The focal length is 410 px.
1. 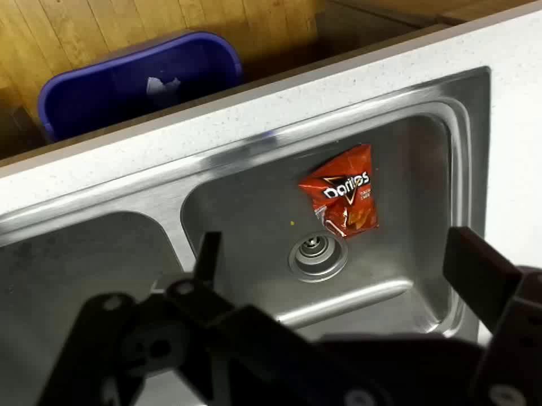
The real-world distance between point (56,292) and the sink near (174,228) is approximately 31.4 centimeters.
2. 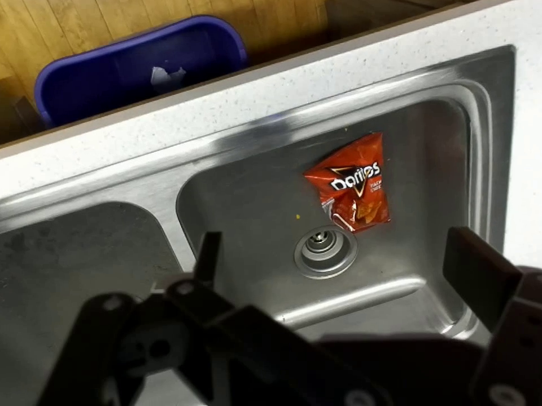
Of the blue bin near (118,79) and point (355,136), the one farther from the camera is the blue bin near (118,79).
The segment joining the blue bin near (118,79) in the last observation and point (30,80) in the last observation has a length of 37.9 centimeters.
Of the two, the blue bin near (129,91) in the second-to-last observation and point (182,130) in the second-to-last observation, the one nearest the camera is point (182,130) in the second-to-last observation.
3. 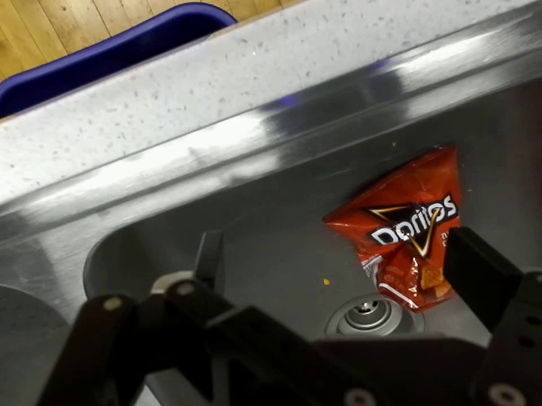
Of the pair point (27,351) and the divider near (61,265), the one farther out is point (27,351).
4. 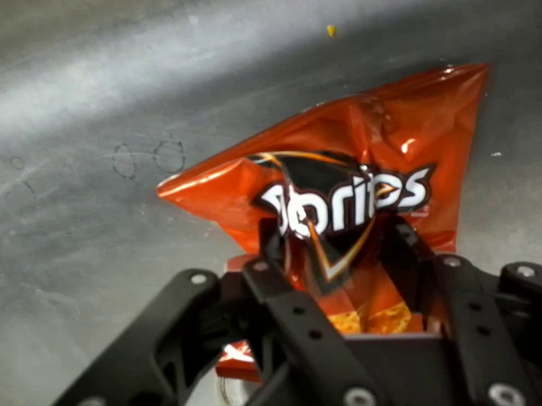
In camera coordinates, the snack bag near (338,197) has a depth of 14.6 centimeters.
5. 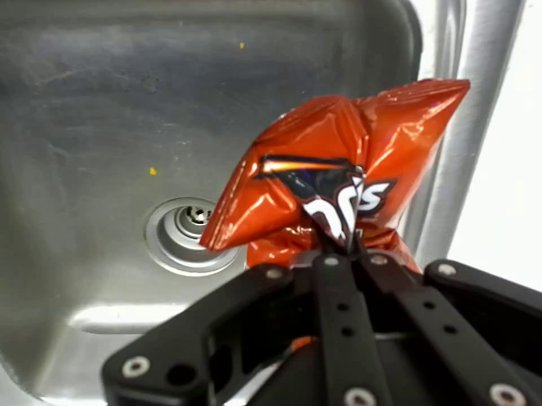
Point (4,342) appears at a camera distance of 41.4 centimeters.
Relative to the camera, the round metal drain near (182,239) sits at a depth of 50.3 centimeters.
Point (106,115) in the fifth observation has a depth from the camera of 39.0 centimeters.
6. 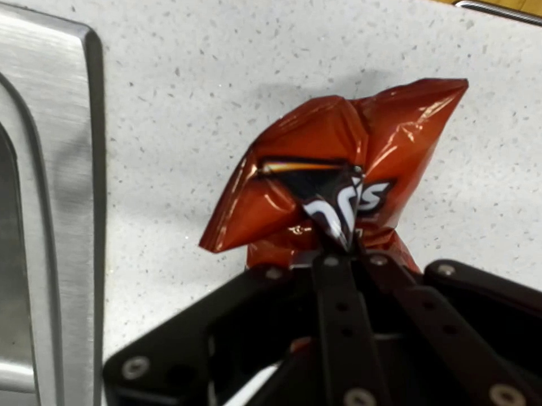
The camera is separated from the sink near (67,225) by 24.1 centimeters.
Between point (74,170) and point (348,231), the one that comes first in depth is point (348,231).
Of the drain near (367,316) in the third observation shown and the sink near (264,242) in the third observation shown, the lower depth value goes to the sink.
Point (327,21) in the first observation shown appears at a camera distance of 107.5 centimeters.
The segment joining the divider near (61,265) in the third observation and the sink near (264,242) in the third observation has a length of 19.5 centimeters.
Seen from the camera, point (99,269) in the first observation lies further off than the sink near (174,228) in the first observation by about 16.0 centimeters.
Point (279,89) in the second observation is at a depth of 41.9 centimeters.
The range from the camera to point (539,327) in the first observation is 8.9 centimeters.
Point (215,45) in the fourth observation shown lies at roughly 17.0 centimeters from the camera.
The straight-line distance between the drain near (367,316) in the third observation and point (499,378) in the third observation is 42.9 centimeters.
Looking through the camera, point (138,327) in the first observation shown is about 10.4 centimeters away.
